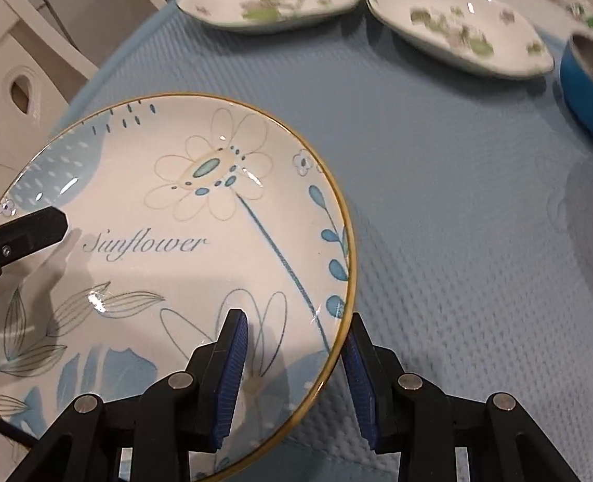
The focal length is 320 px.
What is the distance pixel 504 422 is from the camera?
56 millimetres

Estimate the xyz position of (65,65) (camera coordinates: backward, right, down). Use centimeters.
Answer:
(-29.8, -30.8, -23.7)

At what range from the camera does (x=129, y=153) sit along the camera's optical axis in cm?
16.2

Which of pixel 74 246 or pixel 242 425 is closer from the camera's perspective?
pixel 242 425

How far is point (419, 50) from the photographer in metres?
0.229

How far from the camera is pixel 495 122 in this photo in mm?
195

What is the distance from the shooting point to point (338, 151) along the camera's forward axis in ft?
0.634

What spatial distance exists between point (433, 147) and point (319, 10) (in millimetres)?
144

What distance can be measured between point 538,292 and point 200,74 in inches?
11.69

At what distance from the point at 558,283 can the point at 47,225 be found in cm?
29.4

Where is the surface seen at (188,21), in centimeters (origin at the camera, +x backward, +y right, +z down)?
(-27.7, -11.6, -24.2)

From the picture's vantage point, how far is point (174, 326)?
0.132 meters

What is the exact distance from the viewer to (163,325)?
133 mm

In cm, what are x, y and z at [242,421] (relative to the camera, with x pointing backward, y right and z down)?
(-10.7, -2.0, 6.9)

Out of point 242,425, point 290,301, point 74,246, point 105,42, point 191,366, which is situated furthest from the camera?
point 105,42

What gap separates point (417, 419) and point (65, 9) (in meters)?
1.079

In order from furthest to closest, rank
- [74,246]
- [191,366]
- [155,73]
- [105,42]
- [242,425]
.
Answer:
1. [105,42]
2. [155,73]
3. [74,246]
4. [242,425]
5. [191,366]

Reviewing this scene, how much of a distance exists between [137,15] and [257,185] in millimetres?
1136

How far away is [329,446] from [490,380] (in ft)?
0.302

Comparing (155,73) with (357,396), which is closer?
(357,396)

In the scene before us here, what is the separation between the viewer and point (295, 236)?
136 mm

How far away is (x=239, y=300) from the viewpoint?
0.438ft

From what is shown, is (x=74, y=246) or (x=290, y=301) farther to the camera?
(x=74, y=246)
